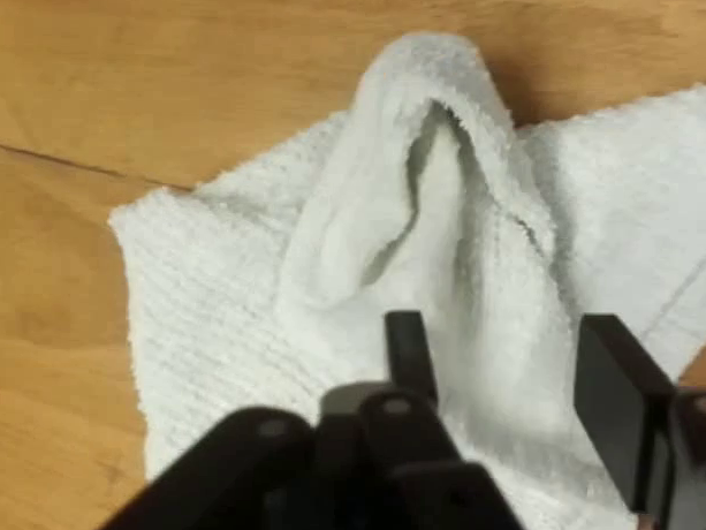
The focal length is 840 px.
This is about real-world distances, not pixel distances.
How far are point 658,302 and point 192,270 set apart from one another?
14.1 centimetres

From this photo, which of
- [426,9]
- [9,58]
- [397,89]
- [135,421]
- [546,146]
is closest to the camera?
[397,89]

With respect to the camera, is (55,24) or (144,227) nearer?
(144,227)

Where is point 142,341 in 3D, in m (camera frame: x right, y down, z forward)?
(-0.070, 0.026, 0.282)

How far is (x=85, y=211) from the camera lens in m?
0.325

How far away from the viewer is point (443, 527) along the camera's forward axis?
92 millimetres

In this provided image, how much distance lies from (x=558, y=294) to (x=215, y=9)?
0.159 meters

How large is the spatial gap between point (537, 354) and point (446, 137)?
0.063 metres

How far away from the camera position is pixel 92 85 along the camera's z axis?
1.057ft

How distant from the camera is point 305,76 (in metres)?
0.284

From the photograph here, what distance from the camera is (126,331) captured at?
319 millimetres

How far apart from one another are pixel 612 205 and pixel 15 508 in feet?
0.864

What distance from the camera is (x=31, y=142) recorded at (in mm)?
336

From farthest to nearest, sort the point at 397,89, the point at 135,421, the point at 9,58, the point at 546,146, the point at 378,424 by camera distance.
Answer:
the point at 9,58 → the point at 135,421 → the point at 546,146 → the point at 397,89 → the point at 378,424

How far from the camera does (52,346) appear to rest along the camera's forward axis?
1.097 ft

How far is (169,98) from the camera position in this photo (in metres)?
0.308

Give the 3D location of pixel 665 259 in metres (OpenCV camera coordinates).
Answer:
(0.085, -0.001, 0.230)

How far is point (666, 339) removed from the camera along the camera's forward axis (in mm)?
233

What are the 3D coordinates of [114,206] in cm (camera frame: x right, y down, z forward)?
(-9.0, -2.2, 32.0)

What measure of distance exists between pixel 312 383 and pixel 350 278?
4.1 centimetres

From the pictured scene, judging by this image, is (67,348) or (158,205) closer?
(158,205)

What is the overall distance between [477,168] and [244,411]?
126 mm
